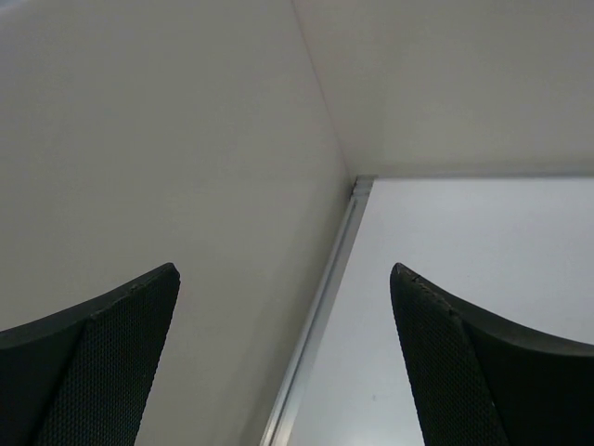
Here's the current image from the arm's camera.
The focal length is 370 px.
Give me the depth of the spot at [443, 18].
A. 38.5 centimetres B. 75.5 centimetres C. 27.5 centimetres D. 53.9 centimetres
D
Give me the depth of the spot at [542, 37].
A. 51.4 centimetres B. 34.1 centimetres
A
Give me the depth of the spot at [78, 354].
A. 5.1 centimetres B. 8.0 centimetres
B
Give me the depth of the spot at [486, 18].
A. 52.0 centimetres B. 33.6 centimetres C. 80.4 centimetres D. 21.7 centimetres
A
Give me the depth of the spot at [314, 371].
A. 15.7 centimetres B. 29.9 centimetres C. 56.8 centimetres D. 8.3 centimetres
C
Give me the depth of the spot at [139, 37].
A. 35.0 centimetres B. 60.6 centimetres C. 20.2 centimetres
A
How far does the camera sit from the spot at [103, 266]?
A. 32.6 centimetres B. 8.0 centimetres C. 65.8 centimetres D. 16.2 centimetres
A
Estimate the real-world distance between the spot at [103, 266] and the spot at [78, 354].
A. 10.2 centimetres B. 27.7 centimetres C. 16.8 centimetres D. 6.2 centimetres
B
